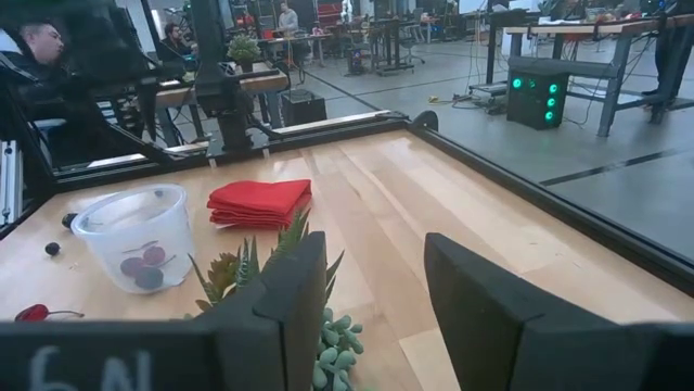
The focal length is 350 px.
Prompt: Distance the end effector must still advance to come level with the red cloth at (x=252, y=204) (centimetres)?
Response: About 33.9 centimetres.

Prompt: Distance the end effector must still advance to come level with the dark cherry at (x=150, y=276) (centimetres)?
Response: About 21.7 centimetres.

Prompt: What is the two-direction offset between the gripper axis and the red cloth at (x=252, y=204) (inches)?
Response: Left 5.4 inches, then down 4.8 inches.

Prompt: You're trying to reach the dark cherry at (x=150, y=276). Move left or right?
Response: Left.

